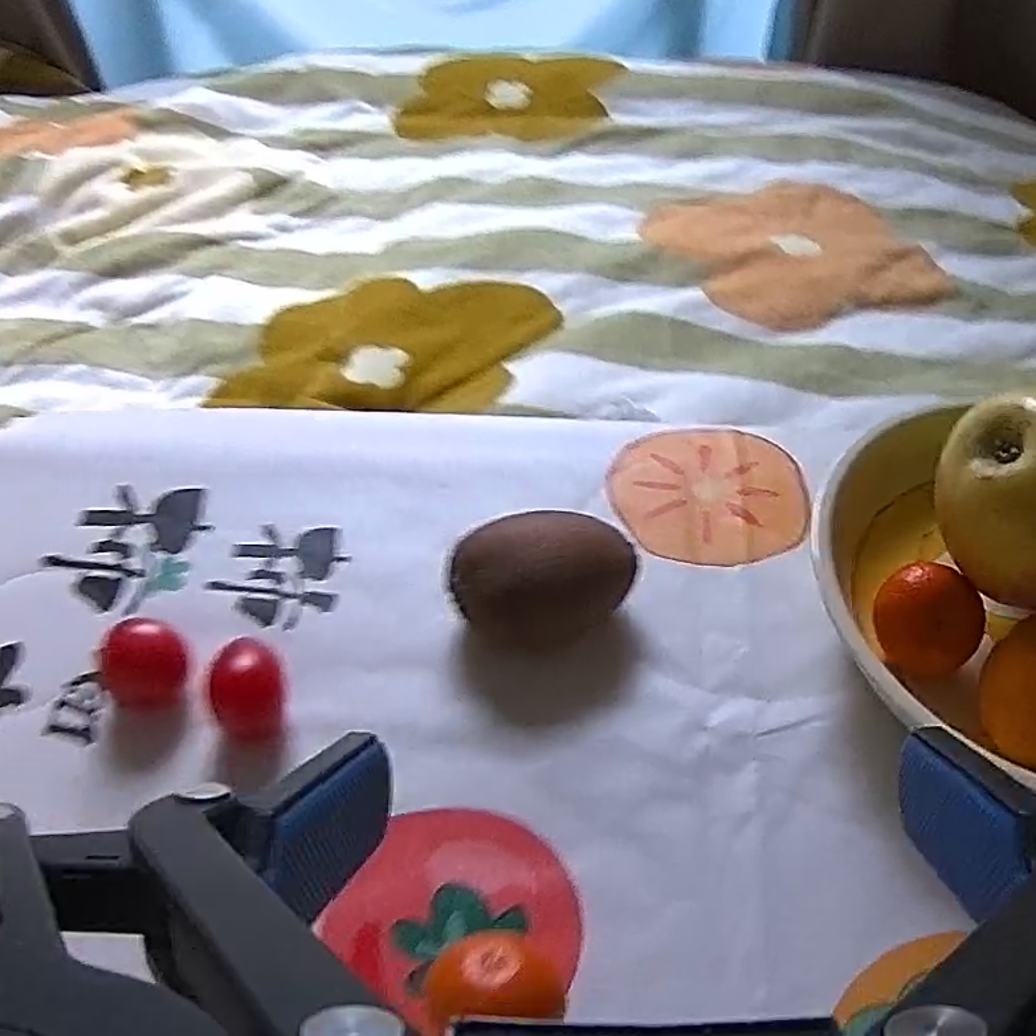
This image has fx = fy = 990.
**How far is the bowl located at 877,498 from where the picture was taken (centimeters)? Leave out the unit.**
38.8

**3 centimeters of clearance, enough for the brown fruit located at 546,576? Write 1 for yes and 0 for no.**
0

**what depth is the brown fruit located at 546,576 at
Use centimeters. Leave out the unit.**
33.1

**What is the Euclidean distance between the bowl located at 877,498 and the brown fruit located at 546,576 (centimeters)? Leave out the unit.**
14.1

